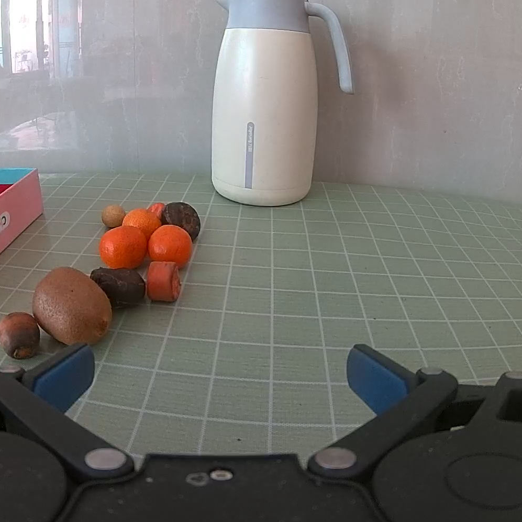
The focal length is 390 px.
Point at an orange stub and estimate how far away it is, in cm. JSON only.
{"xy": [163, 281], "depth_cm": 28.8}
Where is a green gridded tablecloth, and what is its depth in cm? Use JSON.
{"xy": [388, 275], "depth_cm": 33.9}
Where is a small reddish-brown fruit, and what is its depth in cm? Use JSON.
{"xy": [18, 334], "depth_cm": 23.0}
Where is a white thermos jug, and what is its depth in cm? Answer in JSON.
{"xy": [263, 104], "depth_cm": 40.4}
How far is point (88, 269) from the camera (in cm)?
34.3
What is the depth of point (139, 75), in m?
0.529
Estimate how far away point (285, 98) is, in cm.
40.1
